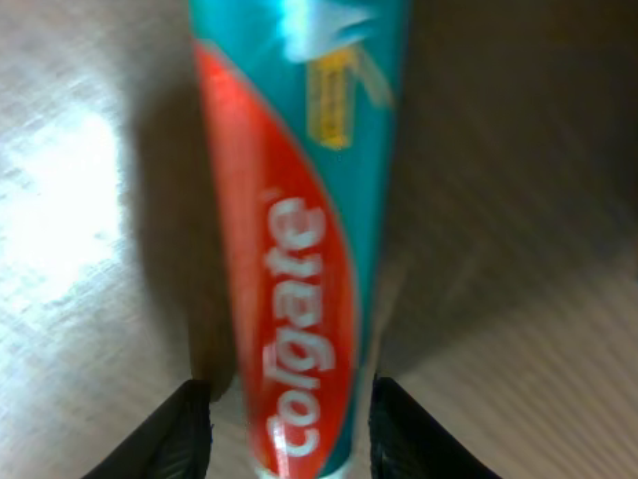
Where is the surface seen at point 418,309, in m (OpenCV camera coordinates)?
(0.021, 0.015, 0.095)

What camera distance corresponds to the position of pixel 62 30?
62mm

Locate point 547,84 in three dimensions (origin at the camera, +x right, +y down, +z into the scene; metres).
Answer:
(0.038, -0.026, 0.078)

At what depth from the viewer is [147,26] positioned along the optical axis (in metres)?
0.063

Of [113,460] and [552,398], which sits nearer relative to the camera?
[113,460]

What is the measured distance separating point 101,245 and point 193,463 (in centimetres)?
4.3

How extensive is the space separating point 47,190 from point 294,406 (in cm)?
5.6

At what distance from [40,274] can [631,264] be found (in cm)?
11.9

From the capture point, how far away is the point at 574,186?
88 mm

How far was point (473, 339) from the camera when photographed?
0.102 m

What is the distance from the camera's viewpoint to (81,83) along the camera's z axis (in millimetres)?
65

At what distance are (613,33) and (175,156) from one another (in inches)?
2.89

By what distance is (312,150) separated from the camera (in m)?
0.058

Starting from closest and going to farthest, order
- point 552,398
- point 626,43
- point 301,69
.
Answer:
point 301,69 < point 626,43 < point 552,398

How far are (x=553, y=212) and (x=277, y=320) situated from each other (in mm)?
58

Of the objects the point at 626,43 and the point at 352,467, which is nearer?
the point at 626,43

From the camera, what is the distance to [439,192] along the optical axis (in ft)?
0.274

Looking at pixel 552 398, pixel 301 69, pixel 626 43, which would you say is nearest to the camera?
pixel 301 69

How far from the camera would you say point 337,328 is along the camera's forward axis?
70 millimetres

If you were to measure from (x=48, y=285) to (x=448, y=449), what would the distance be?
0.242ft

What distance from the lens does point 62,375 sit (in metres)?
0.089

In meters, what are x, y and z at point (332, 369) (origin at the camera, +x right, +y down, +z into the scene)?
(0.002, 0.021, 0.073)

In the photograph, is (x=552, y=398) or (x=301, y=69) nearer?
(x=301, y=69)
